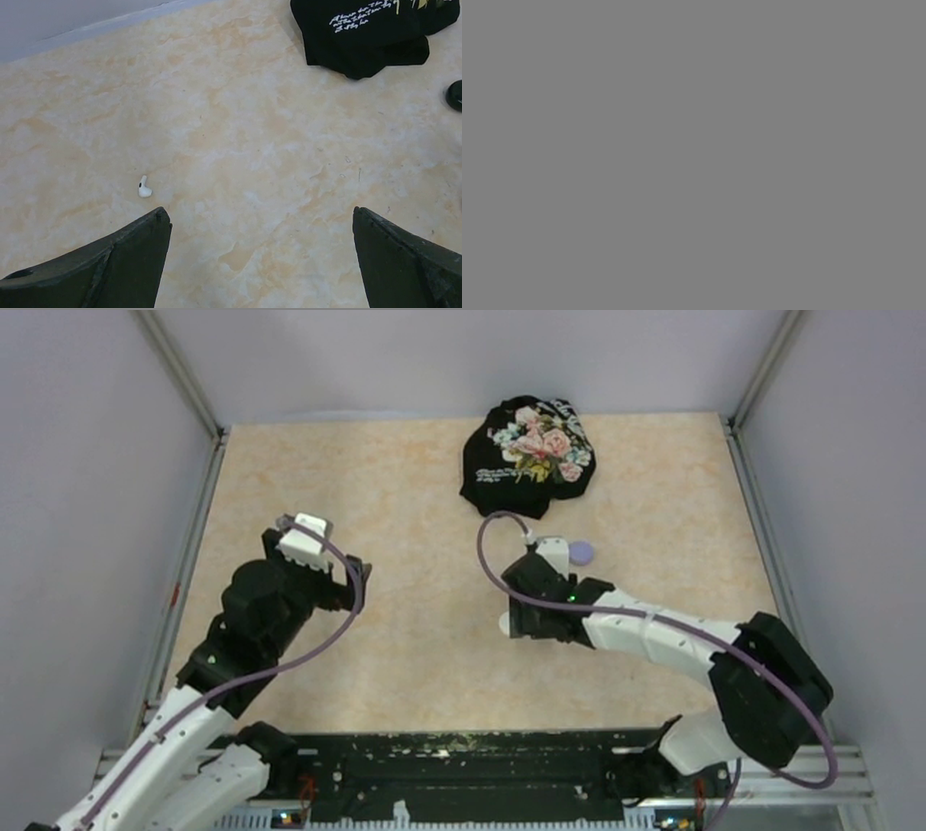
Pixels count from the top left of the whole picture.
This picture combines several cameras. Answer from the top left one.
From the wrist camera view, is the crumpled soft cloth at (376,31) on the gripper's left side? Nope
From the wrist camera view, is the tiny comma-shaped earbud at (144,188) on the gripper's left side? Yep
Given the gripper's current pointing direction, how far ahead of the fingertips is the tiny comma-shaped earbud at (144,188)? About 16.2 centimetres.
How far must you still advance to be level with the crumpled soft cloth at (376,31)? 34.2 centimetres from the fingertips.
